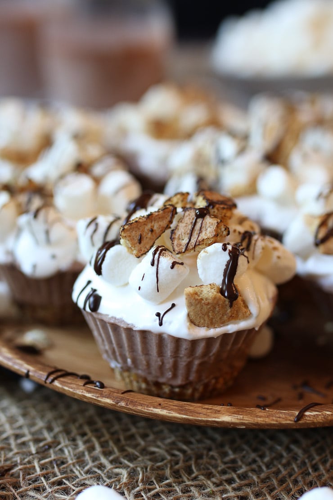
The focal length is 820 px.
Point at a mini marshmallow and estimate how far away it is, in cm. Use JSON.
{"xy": [158, 275], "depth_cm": 26.6}
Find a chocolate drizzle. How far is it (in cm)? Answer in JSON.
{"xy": [230, 273], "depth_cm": 26.7}
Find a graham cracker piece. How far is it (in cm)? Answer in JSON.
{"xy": [213, 306], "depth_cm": 26.4}
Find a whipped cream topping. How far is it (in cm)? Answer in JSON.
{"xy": [182, 272], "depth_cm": 26.8}
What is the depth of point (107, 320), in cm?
28.2
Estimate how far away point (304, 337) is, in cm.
34.2
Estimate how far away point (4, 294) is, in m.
0.35
